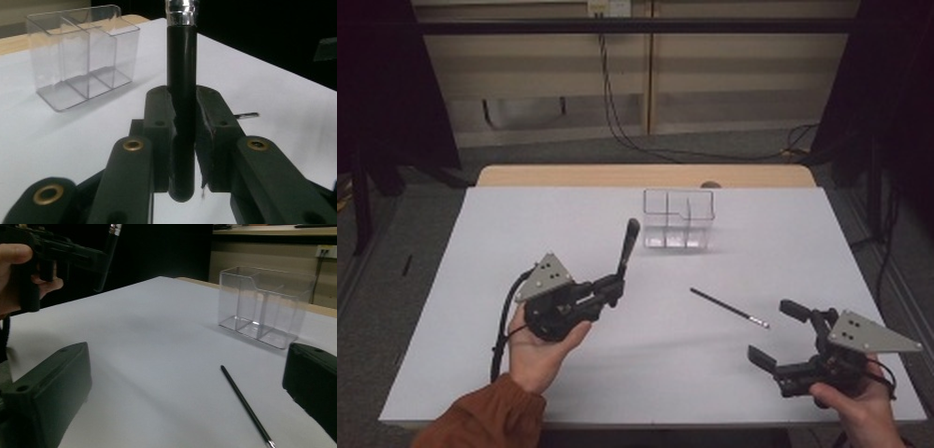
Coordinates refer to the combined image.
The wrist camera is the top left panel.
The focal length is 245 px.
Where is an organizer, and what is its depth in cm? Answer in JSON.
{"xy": [82, 52], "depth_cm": 27.4}
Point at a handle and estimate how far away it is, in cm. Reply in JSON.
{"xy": [181, 97], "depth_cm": 8.6}
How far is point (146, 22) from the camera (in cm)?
63.9
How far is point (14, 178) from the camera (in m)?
0.216
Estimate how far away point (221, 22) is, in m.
0.996
